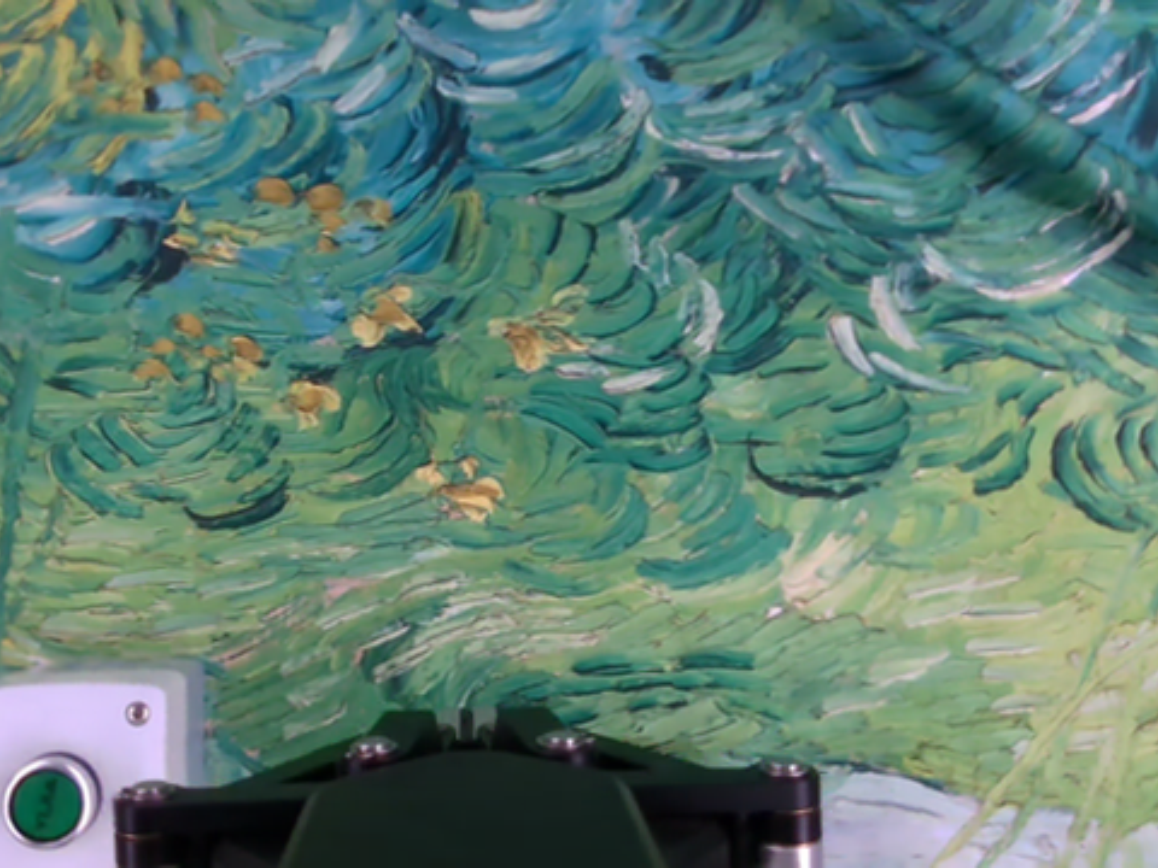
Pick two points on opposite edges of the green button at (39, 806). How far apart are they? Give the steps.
Actual size ≈ 2.4 cm
Opposite edges: (8, 806), (83, 806)
Apparent size = 83 - 8 = 75 px
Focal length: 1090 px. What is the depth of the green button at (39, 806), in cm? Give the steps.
Distance from the camera = focal length * actual size / apparent size = 1090 * 2.4 / 75 = 34.9 cm
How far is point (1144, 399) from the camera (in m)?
0.474
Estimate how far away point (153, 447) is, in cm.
45.1
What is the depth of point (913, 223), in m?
0.473
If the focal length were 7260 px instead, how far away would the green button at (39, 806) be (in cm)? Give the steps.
Distance from the camera = focal length * actual size / apparent size = 7260 * 2.4 / 75 = 232.3 cm
